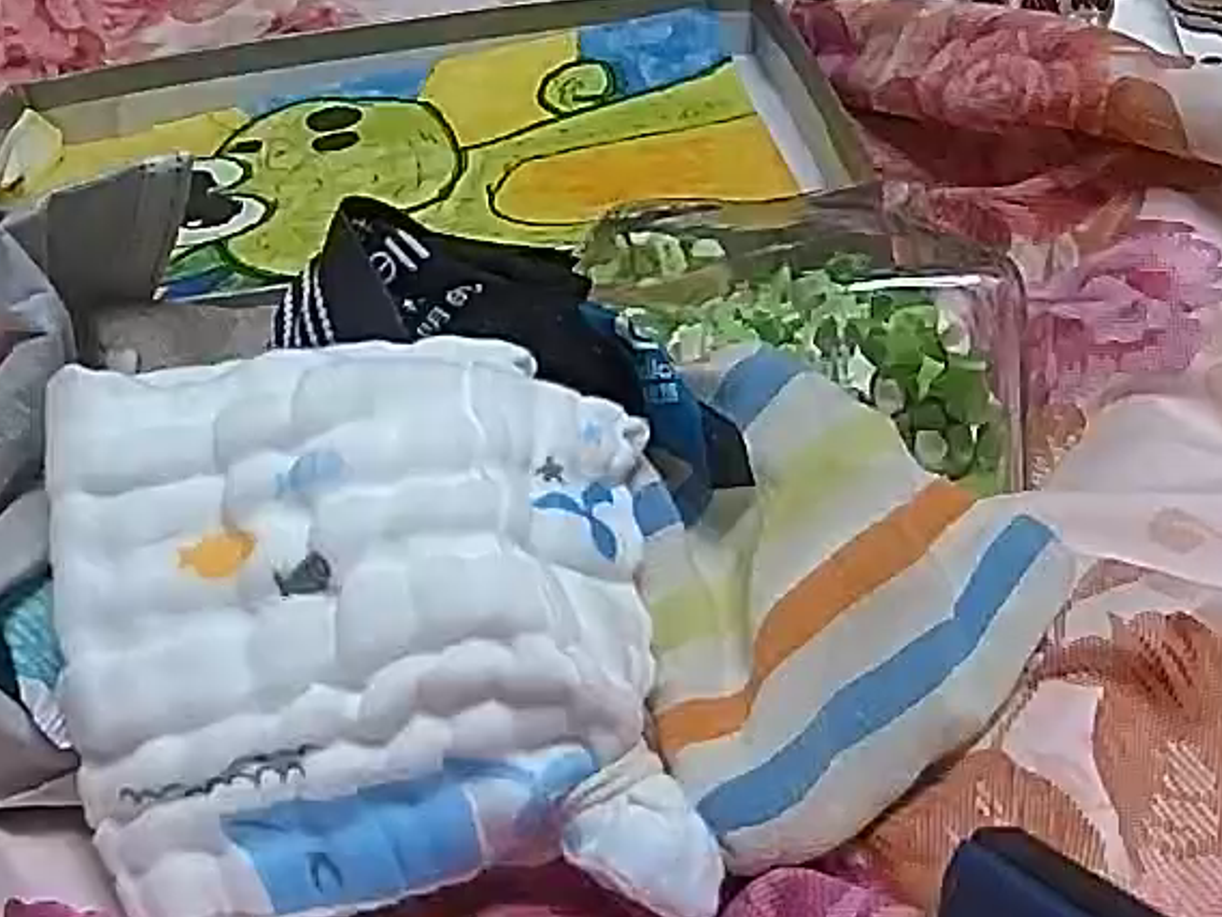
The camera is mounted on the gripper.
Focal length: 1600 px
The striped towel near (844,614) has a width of 8.1 cm.
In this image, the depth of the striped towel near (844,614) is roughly 31.6 cm.
